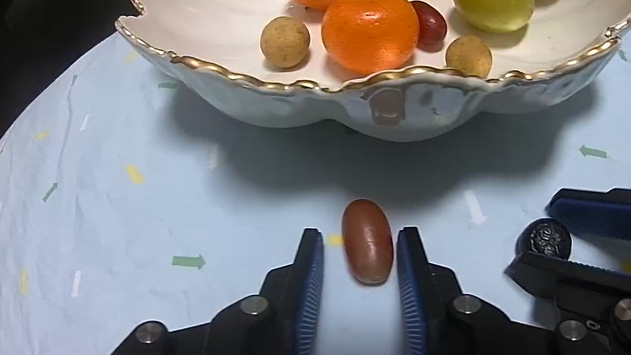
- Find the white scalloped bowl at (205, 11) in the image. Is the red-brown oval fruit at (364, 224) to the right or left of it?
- Right.
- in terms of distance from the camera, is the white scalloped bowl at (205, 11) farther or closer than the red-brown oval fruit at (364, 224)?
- Farther.
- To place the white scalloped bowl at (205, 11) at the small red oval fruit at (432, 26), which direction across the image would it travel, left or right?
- Right.
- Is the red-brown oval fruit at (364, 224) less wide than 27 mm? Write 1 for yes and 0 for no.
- 1
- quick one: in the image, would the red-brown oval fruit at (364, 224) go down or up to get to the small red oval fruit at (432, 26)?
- Up.
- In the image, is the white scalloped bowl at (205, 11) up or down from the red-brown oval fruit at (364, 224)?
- Up.
